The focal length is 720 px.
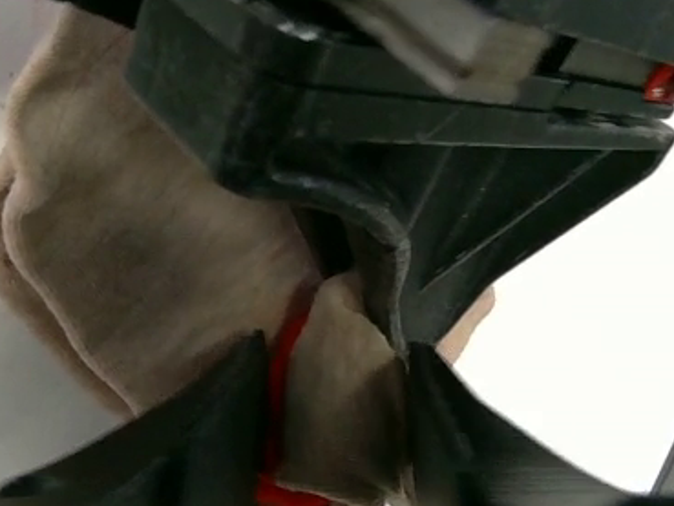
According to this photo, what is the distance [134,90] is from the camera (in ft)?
0.237

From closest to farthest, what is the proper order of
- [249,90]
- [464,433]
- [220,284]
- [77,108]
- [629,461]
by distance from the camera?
[249,90]
[464,433]
[77,108]
[220,284]
[629,461]

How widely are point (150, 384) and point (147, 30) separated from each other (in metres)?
0.094

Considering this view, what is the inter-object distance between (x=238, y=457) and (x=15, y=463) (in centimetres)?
5.4

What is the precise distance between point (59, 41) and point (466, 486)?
10.2 cm

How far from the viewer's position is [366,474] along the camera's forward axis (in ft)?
0.437

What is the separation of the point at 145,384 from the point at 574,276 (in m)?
0.162

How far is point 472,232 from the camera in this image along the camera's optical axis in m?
0.133

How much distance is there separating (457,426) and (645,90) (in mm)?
61

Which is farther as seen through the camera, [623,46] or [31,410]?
[31,410]

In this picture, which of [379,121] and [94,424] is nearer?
[379,121]

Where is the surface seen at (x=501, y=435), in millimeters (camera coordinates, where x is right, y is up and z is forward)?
(21, -24, 92)

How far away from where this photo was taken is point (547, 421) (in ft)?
0.766

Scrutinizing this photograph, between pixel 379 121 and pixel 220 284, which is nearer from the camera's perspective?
pixel 379 121

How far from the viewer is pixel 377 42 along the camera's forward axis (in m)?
0.064

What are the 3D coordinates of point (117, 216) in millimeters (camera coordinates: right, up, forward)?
(-43, 7, 143)

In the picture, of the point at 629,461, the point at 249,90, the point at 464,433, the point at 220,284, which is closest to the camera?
the point at 249,90

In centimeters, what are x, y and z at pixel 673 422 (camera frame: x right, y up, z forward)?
(13.5, -6.8, 27.9)

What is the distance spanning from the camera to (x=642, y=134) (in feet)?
0.380

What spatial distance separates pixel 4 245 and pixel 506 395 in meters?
0.153

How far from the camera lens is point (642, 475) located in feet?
0.862

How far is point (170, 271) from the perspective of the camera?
151 millimetres

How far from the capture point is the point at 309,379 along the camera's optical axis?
14.4 cm
